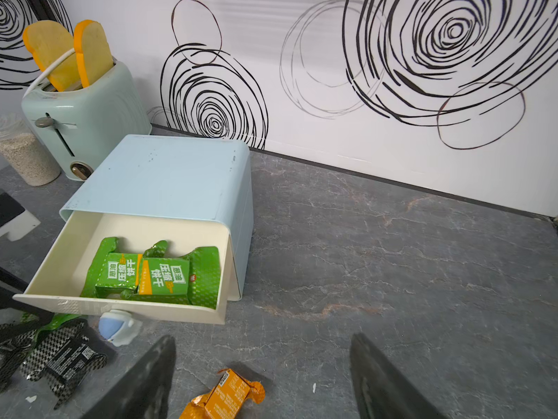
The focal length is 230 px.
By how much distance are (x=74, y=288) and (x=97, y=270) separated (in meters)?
0.03

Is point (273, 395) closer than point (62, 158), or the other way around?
point (273, 395)

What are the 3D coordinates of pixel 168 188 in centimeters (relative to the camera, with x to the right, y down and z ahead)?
(-11.5, -2.1, 23.6)

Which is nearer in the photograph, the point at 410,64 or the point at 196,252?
the point at 196,252

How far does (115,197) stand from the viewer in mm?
225

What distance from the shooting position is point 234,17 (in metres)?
0.46

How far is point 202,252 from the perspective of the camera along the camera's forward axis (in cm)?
24.3

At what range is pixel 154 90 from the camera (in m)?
0.61

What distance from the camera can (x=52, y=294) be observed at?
0.679 ft

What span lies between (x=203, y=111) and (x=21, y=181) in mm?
428

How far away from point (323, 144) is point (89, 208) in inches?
18.58

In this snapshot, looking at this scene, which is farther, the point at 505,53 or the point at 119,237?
the point at 505,53

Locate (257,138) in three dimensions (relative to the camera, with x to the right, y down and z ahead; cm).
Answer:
(-5.8, -17.2, 60.8)

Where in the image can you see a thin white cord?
(60,61)

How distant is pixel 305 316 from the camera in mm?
324

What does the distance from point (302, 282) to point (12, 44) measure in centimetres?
83.3

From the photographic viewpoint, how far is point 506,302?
0.35 meters

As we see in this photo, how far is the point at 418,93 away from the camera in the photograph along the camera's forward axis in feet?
1.49
